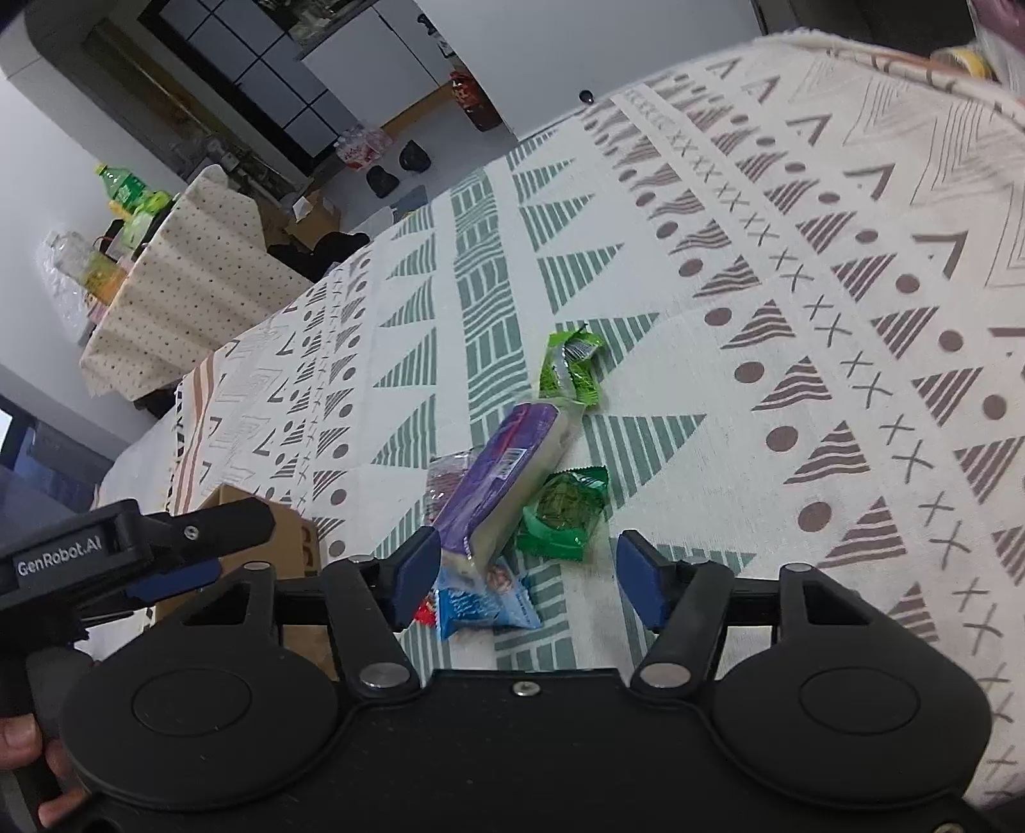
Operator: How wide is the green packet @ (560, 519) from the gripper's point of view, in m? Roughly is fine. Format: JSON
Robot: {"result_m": 0.04}
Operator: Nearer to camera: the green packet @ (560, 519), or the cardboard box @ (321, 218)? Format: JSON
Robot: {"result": "green packet"}
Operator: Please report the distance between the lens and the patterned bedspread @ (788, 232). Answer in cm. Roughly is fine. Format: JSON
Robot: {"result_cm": 27}
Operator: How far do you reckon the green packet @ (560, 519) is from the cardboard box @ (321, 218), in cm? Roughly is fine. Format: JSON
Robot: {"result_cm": 204}
